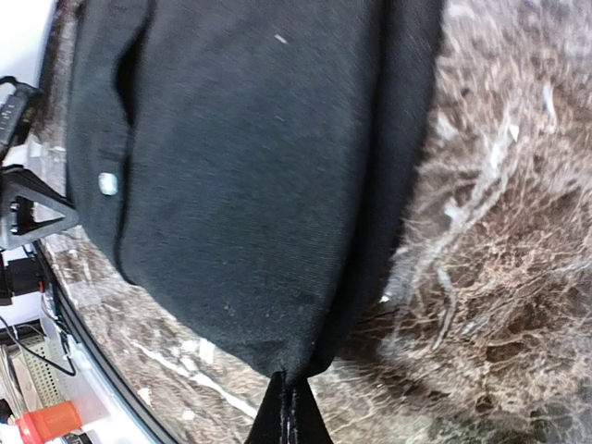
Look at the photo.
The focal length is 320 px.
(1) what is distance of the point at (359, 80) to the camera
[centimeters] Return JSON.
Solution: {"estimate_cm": 7.7}
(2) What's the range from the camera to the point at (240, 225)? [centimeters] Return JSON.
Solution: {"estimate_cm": 11.1}
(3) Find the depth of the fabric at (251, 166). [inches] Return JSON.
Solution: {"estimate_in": 4.1}
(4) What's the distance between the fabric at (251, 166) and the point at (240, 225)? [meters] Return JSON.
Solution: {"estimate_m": 0.021}
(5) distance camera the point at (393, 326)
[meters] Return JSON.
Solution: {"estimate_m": 0.093}
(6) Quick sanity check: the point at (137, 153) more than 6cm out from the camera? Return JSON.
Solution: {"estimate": true}
